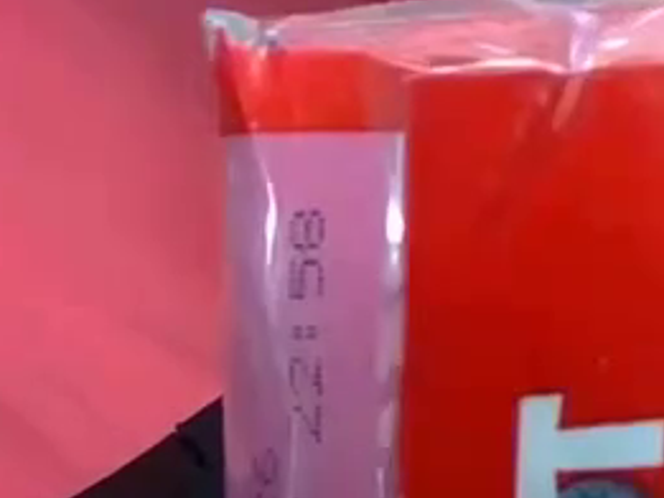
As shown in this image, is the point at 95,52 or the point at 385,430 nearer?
the point at 385,430

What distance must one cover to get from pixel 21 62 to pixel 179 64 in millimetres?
35

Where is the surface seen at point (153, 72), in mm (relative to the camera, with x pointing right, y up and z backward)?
(-37, 38, -180)

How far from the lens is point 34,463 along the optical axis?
201mm

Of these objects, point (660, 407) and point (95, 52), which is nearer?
point (660, 407)

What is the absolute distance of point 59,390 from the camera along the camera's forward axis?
0.645 ft

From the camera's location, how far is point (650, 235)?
4.9cm

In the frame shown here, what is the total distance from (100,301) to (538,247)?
155 mm

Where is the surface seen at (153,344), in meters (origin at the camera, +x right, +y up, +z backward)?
(-0.039, -0.021, -0.191)

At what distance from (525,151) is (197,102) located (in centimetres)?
13.8

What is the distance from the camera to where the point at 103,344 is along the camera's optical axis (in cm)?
19.3

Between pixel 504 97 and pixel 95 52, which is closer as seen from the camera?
pixel 504 97

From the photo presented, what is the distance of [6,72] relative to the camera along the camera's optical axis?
18.6 centimetres

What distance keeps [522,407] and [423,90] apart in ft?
0.068

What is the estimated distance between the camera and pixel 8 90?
18.7 cm

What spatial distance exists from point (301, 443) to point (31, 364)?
0.158 m

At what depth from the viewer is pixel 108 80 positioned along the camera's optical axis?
18.2cm

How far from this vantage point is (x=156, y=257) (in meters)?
0.187

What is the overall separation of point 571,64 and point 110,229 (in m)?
0.152

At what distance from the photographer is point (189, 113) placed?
180mm

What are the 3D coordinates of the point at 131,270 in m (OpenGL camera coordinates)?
(-0.044, -0.005, -0.189)
